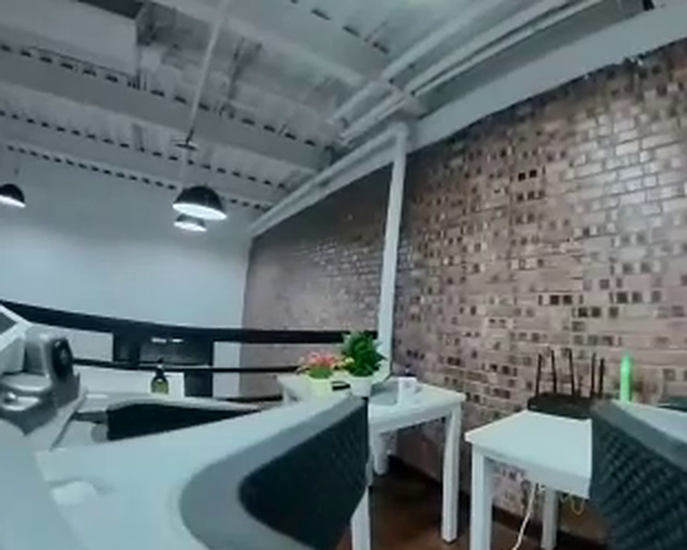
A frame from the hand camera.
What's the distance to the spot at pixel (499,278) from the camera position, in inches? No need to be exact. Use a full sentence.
The distance between the lens and the spot at pixel (499,278) is 63 inches.
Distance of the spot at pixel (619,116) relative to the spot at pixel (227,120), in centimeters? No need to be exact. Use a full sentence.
The Euclidean distance from the spot at pixel (227,120) to the spot at pixel (619,116) measures 350 centimeters.
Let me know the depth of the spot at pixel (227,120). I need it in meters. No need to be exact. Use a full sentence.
Relative to the camera, the spot at pixel (227,120) sits at a depth of 3.41 meters.
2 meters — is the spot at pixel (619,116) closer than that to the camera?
Yes
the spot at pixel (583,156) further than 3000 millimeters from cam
No
